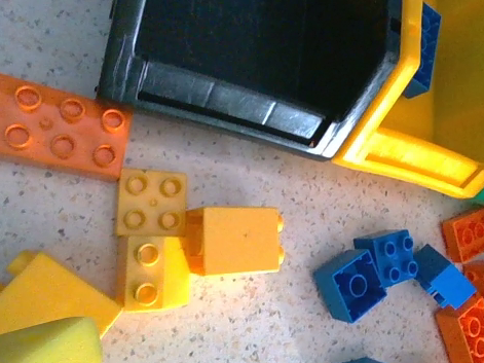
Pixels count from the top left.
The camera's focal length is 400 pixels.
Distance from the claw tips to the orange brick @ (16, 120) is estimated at 141 mm.
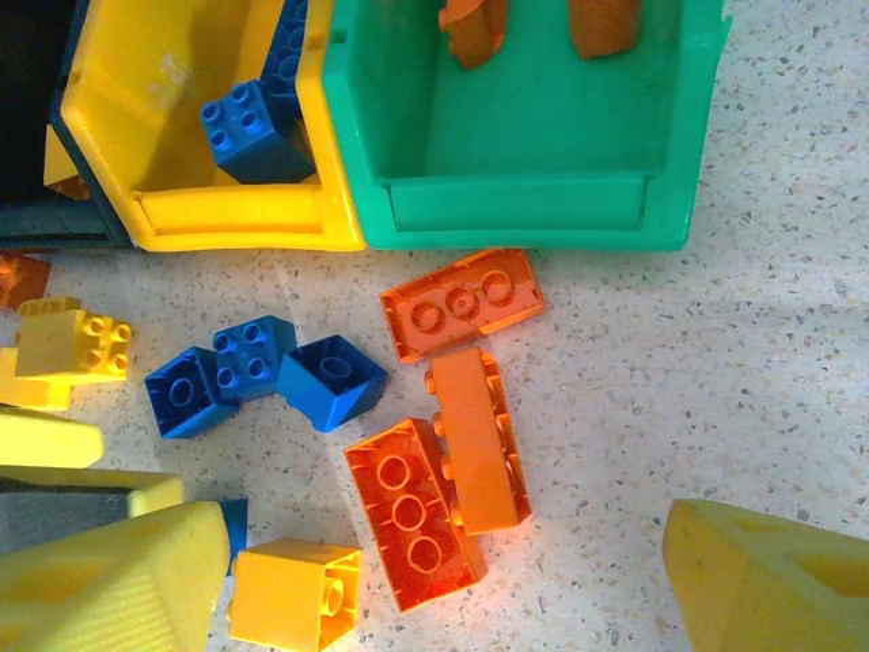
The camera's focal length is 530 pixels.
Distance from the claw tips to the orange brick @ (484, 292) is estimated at 138 mm.
